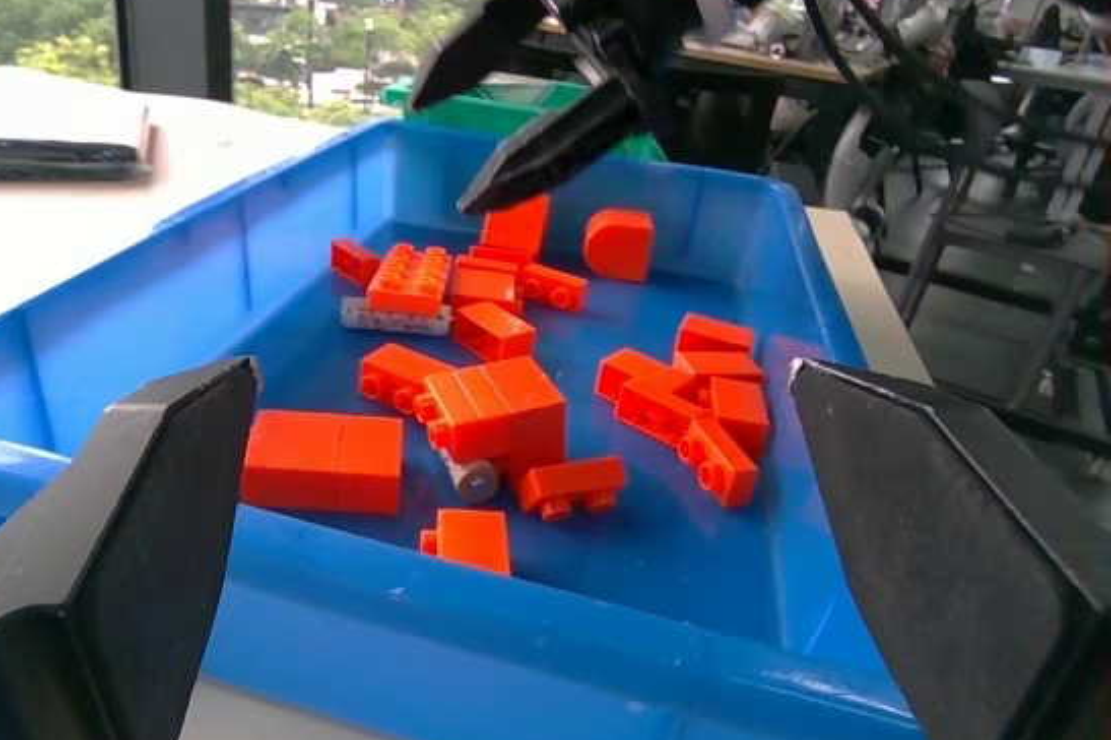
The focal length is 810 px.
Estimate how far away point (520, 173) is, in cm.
32.2
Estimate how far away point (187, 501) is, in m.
0.080
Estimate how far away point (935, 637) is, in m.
0.073
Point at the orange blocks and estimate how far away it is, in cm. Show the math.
Location: (496, 411)
Opposite edges: (430, 434), (565, 407)
Apparent size = √((565 − 430)² + (434 − 407)²) = 138 px
Actual size ≈ 4.2 cm
Distance from the camera = focal length × actual size ÷ apparent size = 810 × 4.2 ÷ 138 = 24.7 cm
